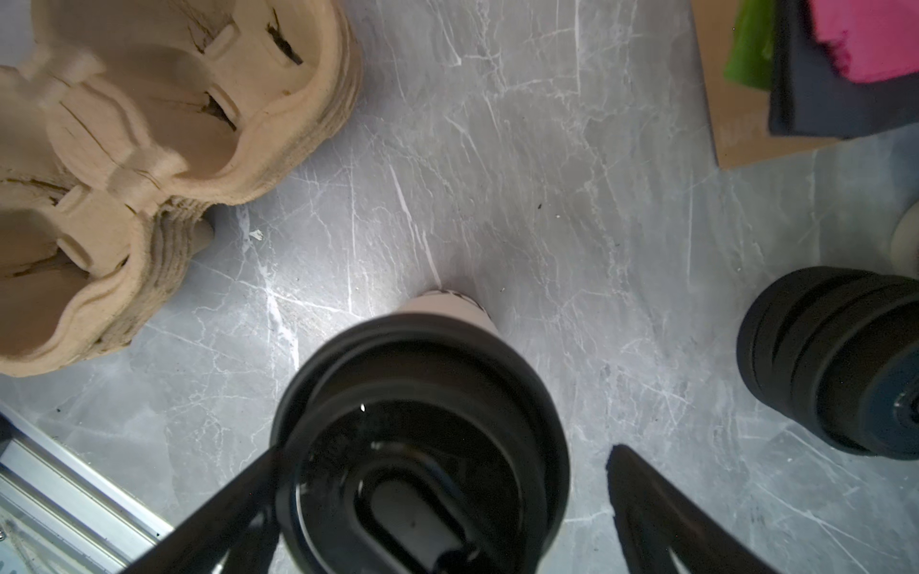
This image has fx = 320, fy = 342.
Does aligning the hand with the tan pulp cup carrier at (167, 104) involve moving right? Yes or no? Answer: no
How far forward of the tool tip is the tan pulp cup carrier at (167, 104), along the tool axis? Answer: about 9.9 centimeters
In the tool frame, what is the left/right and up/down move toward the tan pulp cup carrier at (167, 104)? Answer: 12.2 centimeters to the left, 8.8 centimeters up
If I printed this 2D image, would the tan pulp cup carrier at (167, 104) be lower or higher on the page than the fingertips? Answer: higher
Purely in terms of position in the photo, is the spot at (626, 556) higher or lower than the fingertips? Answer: lower
